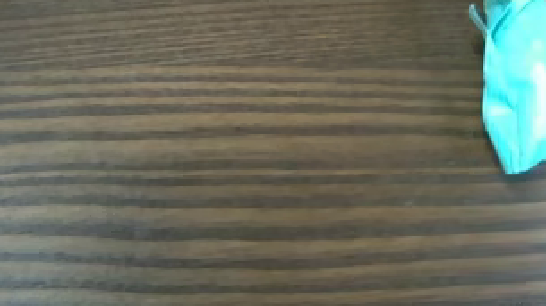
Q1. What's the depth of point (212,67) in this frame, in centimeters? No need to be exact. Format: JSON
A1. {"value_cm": 19}

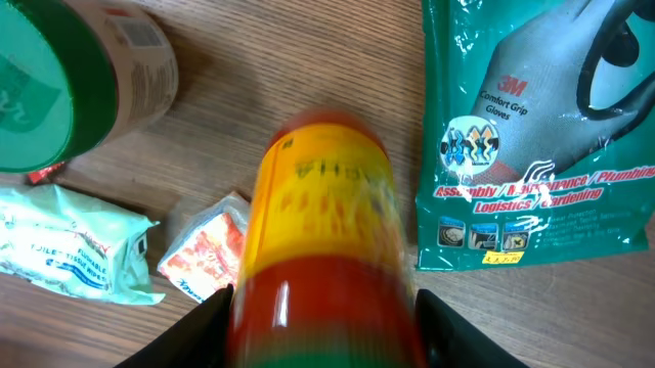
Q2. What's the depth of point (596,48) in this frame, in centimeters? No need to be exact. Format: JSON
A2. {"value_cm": 15}

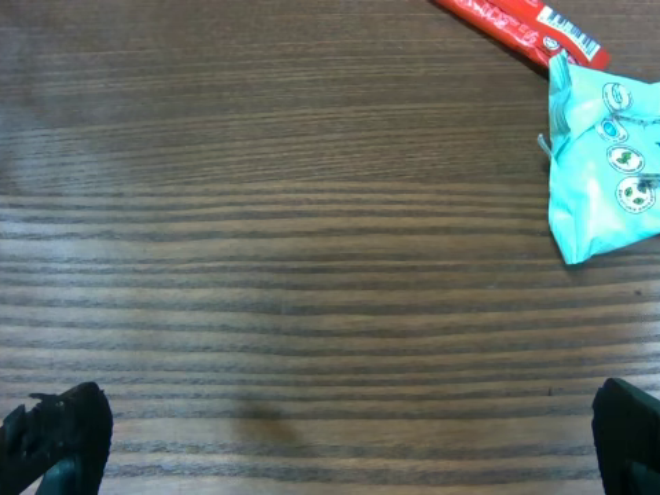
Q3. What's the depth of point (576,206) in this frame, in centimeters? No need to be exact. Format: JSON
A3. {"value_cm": 17}

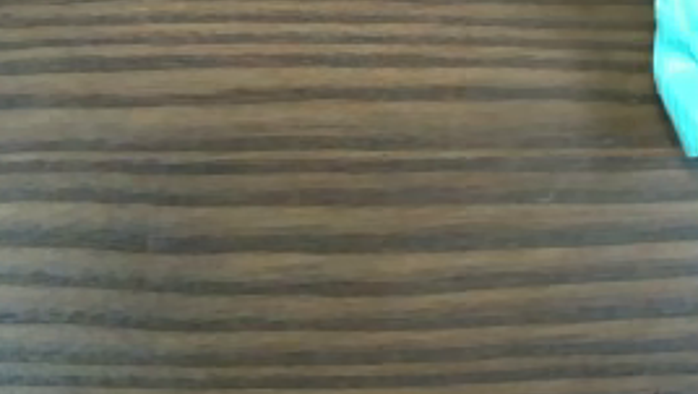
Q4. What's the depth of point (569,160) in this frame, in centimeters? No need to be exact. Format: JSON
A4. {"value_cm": 19}

